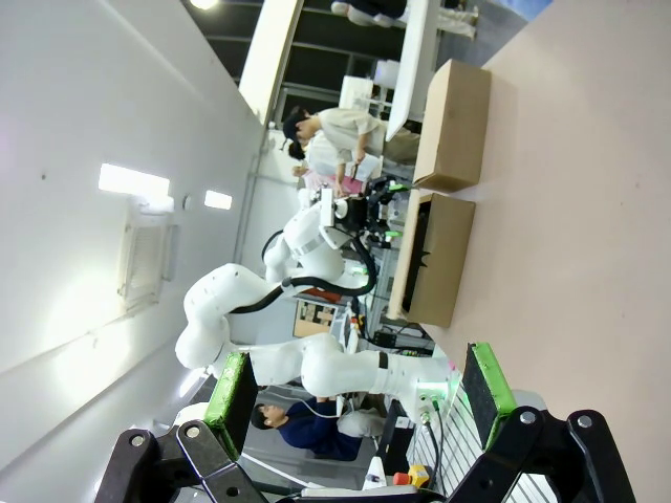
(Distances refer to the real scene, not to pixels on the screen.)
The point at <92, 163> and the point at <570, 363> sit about 98.1in from each other.
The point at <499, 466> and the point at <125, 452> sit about 3.8in from each other.
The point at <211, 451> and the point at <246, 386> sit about 1.7in from each other.
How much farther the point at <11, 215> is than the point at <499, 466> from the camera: 50.5in.
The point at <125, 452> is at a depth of 3.2in.
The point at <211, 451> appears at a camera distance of 3.5in.
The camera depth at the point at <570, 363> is 12.7in.
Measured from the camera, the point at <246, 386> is 5.1in away.
